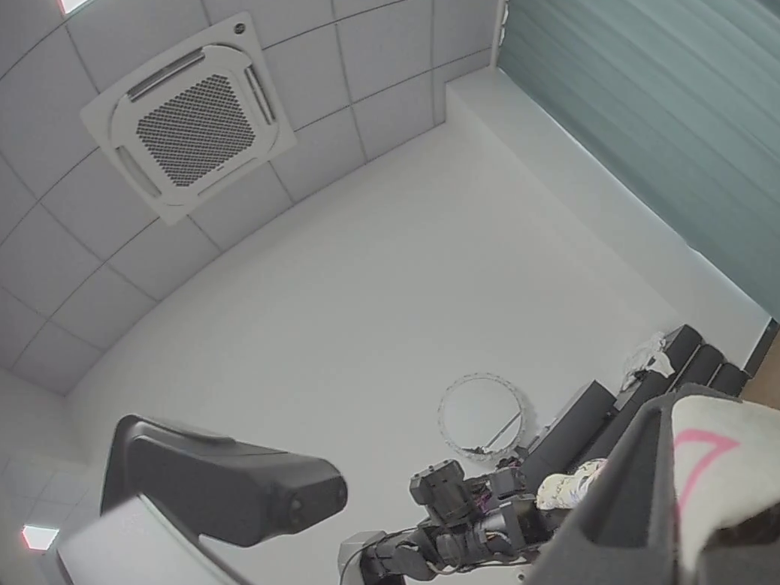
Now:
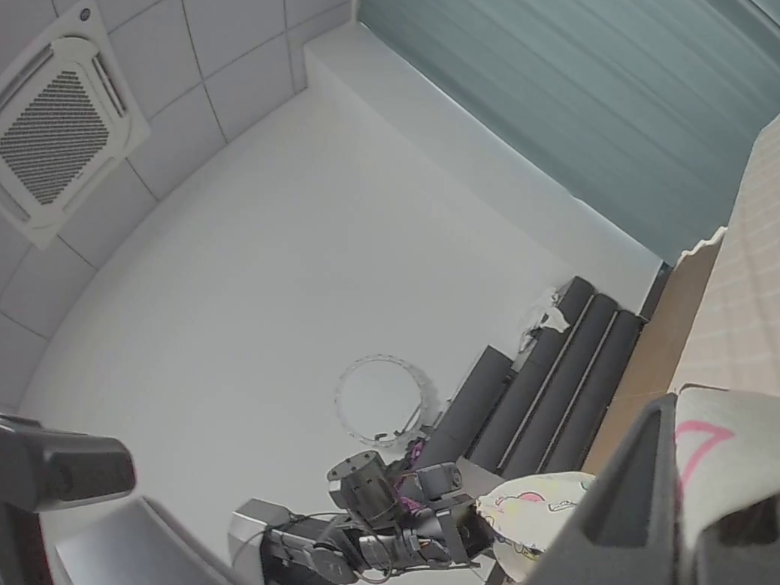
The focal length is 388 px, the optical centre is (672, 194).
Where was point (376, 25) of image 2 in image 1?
[514, 72]
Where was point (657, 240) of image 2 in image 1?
[768, 296]
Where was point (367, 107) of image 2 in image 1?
[502, 145]
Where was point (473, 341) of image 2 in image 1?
[580, 374]
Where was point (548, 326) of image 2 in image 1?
[653, 369]
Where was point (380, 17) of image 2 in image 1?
[518, 65]
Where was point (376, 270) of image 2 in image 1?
[495, 295]
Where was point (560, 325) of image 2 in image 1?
[666, 370]
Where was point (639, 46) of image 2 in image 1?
[766, 108]
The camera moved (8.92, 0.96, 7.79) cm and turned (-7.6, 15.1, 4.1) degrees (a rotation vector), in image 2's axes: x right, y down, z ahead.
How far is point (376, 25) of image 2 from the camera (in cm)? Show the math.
Same point in image 1: (514, 72)
Lens distortion: too large to triangulate
Depth: about 218.3 cm
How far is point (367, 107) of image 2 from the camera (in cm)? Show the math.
Same point in image 1: (502, 145)
Lens distortion: too large to triangulate
Depth: about 202.1 cm
